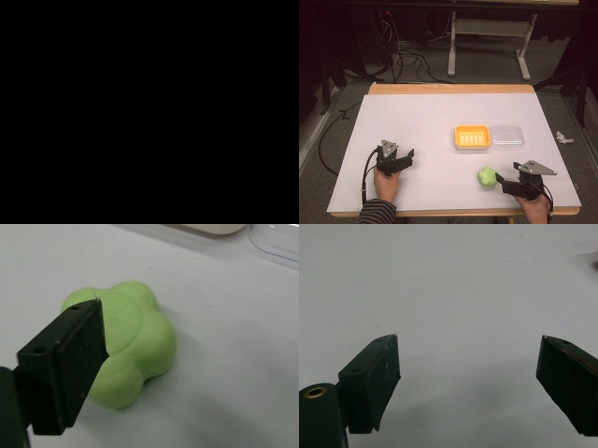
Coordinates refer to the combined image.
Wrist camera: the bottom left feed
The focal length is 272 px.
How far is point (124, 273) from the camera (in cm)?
19.6
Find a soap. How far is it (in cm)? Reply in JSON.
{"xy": [125, 339], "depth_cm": 12.2}
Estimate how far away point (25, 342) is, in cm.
16.7
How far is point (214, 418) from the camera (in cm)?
13.3
